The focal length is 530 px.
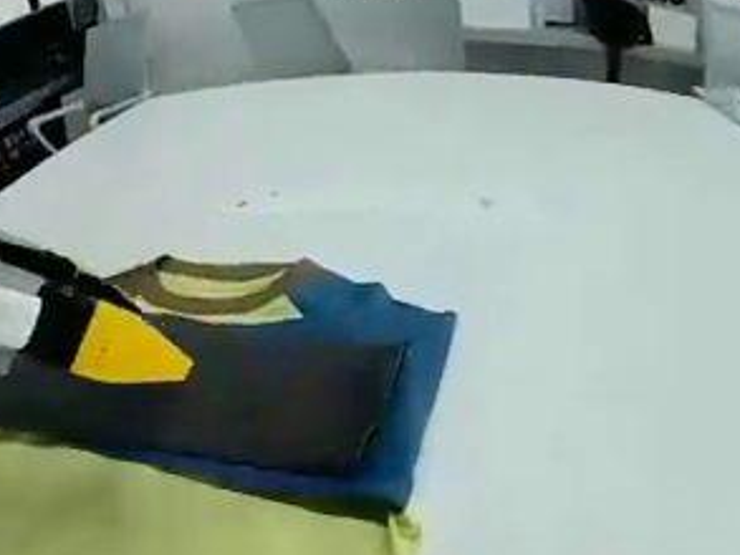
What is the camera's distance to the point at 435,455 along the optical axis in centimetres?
25.5

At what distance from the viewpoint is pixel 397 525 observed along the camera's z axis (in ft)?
0.72

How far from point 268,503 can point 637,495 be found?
0.606 ft

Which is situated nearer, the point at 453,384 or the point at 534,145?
the point at 453,384

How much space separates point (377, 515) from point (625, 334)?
21.5 cm

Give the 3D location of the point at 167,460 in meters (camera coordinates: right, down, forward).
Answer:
(-0.101, 0.093, 0.245)

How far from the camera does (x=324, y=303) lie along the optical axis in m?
0.36

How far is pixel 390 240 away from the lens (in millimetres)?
446

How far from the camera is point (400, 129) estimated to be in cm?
73.0

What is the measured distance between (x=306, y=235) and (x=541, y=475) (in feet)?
0.96

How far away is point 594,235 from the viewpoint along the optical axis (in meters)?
0.45

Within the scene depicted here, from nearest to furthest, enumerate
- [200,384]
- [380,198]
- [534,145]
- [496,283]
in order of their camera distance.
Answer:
[200,384]
[496,283]
[380,198]
[534,145]

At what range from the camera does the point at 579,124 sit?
75.9 cm

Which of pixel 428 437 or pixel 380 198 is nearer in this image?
pixel 428 437

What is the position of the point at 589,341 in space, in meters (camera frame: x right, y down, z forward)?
(0.146, 0.037, 0.327)

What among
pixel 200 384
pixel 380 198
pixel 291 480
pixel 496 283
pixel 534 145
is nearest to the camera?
pixel 291 480

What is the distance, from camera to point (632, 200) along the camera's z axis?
1.705 feet

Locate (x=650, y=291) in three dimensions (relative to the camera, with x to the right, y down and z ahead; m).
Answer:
(0.222, 0.003, 0.377)

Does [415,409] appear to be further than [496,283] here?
No

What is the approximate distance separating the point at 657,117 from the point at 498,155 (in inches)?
18.77

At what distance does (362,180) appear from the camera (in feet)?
1.86

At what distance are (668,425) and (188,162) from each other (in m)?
0.63

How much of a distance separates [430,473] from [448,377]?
6.9 centimetres
